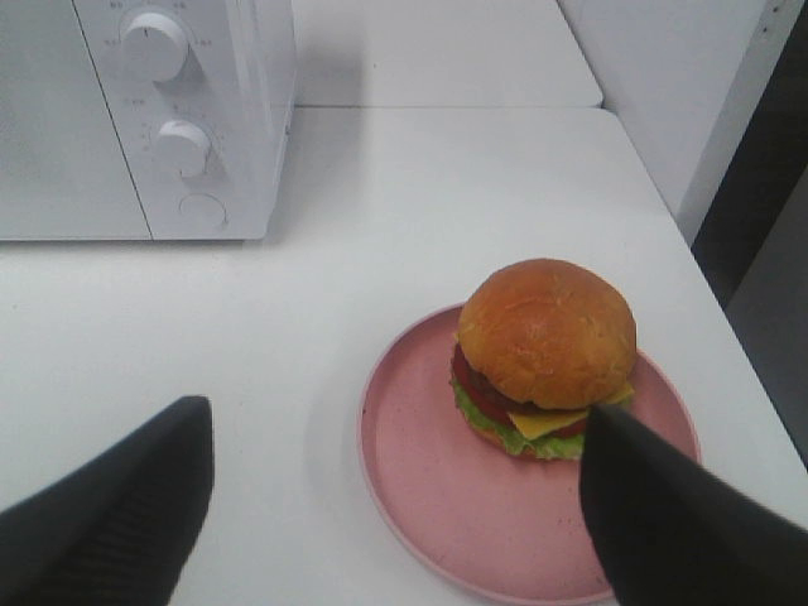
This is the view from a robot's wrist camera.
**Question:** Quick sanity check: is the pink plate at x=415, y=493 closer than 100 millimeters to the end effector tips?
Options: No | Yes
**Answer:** No

